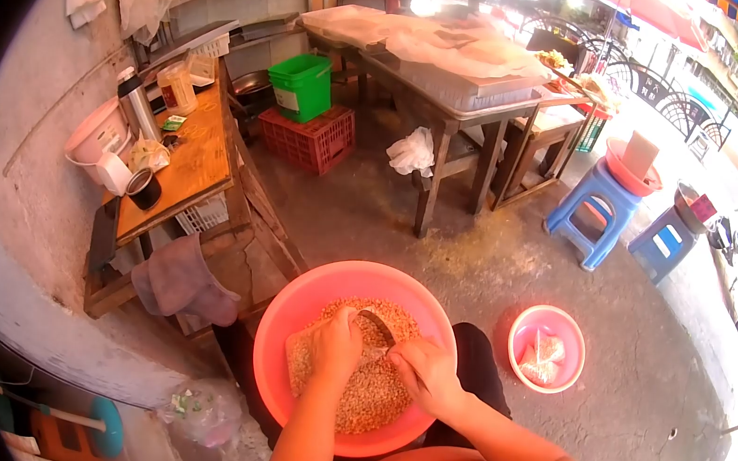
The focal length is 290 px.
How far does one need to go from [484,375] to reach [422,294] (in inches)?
8.20

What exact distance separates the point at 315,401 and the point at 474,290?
0.83 metres

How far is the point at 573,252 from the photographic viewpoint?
1075mm

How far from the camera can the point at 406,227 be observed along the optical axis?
1.18m

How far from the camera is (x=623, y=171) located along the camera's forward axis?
762 millimetres

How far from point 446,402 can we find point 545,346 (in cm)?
73.4

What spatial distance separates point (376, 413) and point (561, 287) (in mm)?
972

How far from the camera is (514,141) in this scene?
1038mm

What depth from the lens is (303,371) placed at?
416 millimetres

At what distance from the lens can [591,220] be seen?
1.23 m

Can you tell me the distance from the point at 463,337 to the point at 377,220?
737 millimetres

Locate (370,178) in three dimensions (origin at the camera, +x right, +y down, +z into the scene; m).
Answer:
(0.007, -0.240, 1.334)

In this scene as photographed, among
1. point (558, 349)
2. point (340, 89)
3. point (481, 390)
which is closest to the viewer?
point (481, 390)

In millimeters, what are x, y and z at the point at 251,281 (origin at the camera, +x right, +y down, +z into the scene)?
(-452, 187, 1029)

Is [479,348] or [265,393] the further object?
[479,348]

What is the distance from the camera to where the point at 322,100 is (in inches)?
48.52

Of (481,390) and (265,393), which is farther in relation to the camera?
(481,390)

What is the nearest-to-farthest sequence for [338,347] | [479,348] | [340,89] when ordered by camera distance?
[338,347]
[479,348]
[340,89]

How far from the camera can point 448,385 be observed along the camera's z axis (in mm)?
308

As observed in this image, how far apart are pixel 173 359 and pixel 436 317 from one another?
0.70 m

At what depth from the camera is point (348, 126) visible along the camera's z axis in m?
1.35

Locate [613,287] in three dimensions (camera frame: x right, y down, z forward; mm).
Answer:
(1136, 253, 968)

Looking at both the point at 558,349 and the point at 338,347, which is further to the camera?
the point at 558,349
